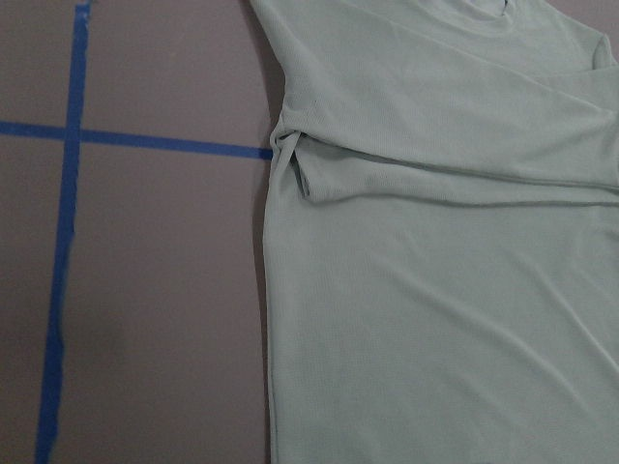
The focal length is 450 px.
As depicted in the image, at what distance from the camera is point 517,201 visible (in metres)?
0.443

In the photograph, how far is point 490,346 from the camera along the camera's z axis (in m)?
0.371

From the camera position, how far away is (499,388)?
360mm

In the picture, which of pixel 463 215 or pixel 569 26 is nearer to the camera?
pixel 463 215

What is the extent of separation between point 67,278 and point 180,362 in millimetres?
84

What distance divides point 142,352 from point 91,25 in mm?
239

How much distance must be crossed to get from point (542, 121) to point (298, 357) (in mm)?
395

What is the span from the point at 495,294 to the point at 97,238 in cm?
32.0

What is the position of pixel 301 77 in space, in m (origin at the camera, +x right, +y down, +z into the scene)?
(-0.007, -0.133, 0.382)

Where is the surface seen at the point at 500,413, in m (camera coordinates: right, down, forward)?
(0.150, 0.141, 0.353)

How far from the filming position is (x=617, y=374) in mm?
419

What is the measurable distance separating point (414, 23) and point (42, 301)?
1.412 ft

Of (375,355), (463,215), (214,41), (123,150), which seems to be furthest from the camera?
(463,215)

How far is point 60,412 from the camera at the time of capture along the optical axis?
0.246 meters

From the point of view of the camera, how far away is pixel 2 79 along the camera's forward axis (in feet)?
0.955

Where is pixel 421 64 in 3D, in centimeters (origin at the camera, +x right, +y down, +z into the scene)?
(11.3, -17.3, 45.6)

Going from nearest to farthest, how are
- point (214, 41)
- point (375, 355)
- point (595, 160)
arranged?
point (375, 355), point (214, 41), point (595, 160)

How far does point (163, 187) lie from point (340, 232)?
136 millimetres

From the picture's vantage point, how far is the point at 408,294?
14.17 inches

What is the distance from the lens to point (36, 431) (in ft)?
0.784

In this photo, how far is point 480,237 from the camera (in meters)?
0.410

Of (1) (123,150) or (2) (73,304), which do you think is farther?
(1) (123,150)
